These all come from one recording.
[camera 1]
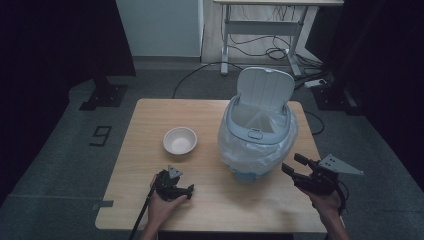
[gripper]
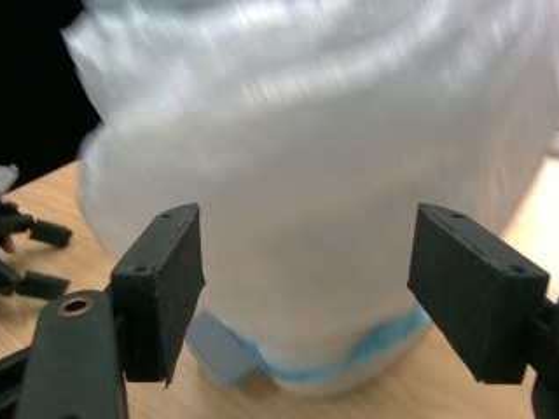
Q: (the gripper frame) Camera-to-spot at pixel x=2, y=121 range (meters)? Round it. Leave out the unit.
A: 1.00
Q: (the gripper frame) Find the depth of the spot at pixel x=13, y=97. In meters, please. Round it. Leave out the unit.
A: 0.99
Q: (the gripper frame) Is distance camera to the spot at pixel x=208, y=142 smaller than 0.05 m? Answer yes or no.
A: No.
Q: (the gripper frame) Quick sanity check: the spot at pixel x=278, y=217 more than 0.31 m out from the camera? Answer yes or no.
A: No.
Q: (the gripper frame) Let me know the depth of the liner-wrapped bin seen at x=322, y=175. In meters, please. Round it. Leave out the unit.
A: 0.12
